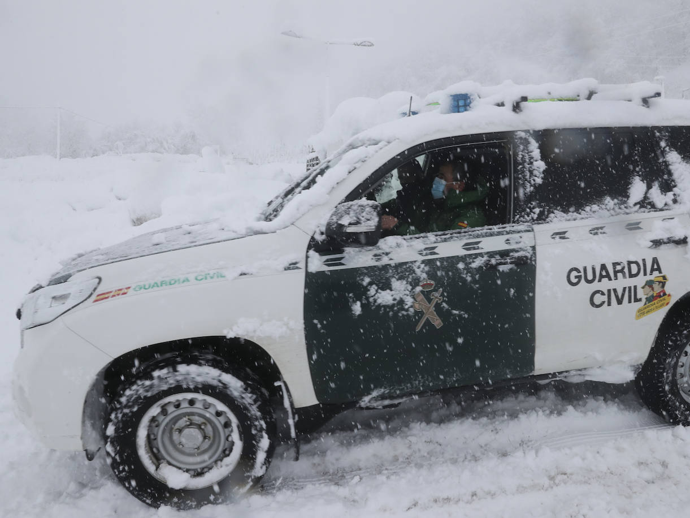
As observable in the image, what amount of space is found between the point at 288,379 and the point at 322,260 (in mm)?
665

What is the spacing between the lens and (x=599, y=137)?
2.88m

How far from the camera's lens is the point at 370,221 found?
2.36 metres

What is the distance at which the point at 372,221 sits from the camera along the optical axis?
2.36m

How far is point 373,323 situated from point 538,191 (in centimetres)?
125

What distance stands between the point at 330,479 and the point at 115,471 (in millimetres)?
1163

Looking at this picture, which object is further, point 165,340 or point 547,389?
point 547,389

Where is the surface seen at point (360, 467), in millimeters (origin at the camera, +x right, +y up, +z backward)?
(97, -1264, -2909)

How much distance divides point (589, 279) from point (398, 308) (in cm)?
117

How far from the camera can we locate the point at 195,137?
2306 inches

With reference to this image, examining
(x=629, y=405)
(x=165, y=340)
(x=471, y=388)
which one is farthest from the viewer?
(x=629, y=405)

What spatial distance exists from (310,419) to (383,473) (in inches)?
21.5

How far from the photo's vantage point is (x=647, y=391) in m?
3.16

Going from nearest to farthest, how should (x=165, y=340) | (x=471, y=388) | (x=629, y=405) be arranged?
1. (x=165, y=340)
2. (x=471, y=388)
3. (x=629, y=405)

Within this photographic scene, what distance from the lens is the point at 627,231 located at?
2.86 meters

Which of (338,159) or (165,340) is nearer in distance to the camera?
(165,340)

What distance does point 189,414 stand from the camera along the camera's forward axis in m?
2.56

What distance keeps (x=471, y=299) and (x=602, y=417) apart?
151 cm

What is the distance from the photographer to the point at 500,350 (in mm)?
2737

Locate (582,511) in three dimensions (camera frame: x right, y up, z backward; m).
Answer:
(1.21, -1.28, -2.42)

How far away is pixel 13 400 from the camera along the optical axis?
8.26 feet

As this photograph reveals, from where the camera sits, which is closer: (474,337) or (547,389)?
(474,337)

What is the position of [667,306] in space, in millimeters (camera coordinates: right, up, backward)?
(2005, -297, -2938)
